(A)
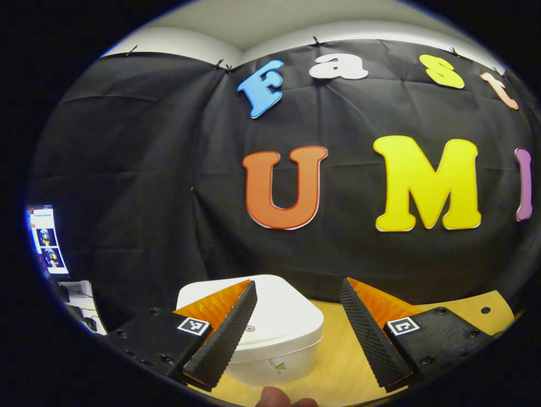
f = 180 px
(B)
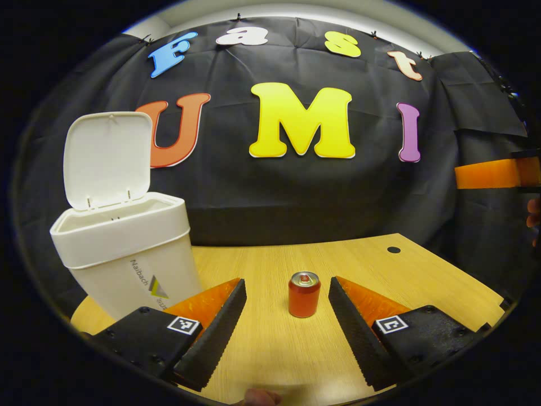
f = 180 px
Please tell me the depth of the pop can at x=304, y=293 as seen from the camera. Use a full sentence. The pop can at x=304, y=293 lies at roughly 27.5 centimetres from the camera.
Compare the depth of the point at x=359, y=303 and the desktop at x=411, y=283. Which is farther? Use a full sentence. Of the point at x=359, y=303 and the desktop at x=411, y=283, the one with the larger depth is the desktop at x=411, y=283.
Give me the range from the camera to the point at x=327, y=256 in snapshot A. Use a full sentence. From the look of it, the point at x=327, y=256 in snapshot A is 48.9 centimetres from the camera.
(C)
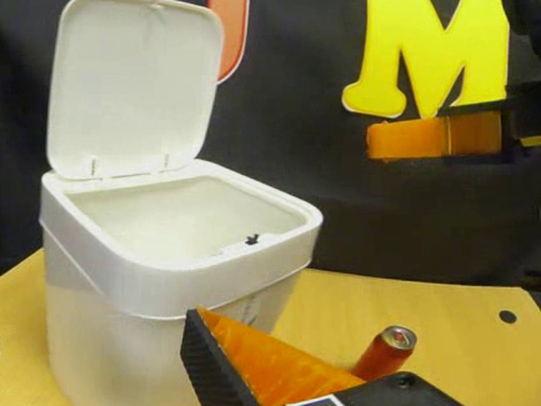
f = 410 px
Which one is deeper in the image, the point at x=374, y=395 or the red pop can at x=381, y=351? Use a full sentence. Between the point at x=374, y=395 and the red pop can at x=381, y=351, the one that lies farther from the camera is the red pop can at x=381, y=351.
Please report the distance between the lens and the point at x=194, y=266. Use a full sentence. The camera sees the point at x=194, y=266 at a depth of 22.9 centimetres.
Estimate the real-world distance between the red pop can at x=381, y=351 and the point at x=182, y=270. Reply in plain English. Straight-line distance, the red pop can at x=381, y=351 to the point at x=182, y=270: 34.8 centimetres.
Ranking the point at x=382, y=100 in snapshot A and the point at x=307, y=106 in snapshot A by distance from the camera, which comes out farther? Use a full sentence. Of the point at x=382, y=100 in snapshot A and the point at x=307, y=106 in snapshot A, the camera is farther from the point at x=307, y=106 in snapshot A.
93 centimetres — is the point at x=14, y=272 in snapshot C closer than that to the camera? Yes
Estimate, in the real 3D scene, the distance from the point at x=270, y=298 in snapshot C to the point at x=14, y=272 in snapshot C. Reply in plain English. Straight-line distance, the point at x=270, y=298 in snapshot C to the point at x=14, y=272 in snapshot C: 46.1 centimetres.
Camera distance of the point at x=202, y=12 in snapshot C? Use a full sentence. In camera coordinates, the point at x=202, y=12 in snapshot C has a depth of 35.3 centimetres.
